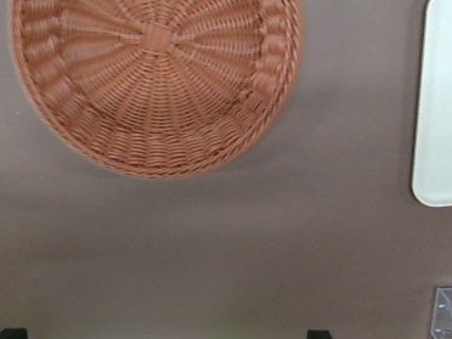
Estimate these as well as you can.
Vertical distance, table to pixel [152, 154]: 3.6 centimetres
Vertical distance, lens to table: 54.4 centimetres
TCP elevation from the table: 41.4 centimetres
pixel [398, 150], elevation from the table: 0.0 centimetres
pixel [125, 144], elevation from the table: 3.1 centimetres
